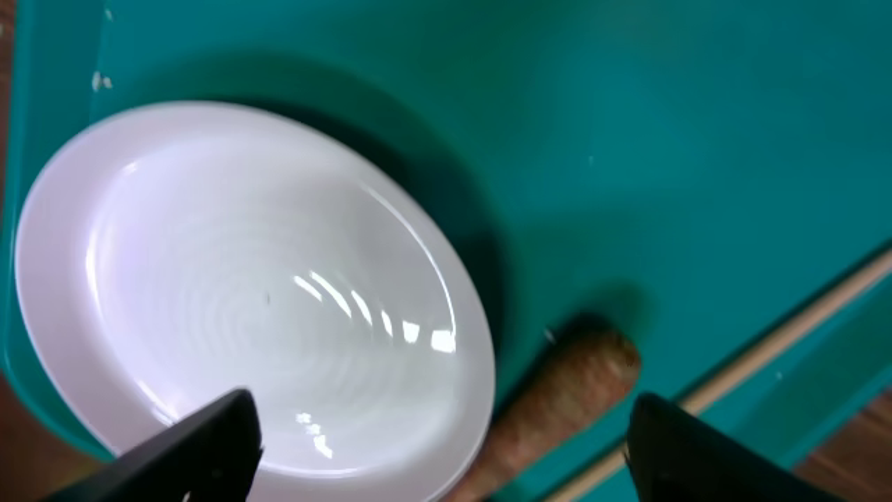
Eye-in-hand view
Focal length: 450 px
**Sweeping the wooden stick at x=795, y=329 farther from the carrot at x=587, y=377: fingers go on which side of the wooden stick at x=795, y=329, right or left, in the camera view?**
left

**If crop_x is updated from the carrot at x=587, y=377's center x to the wooden stick at x=795, y=329's center x, does the crop move toward the right or left?**
right

**Pushing the teal tray at x=633, y=144 from its right side in the image, would it travel toward the middle or the edge of the photo?**
the middle

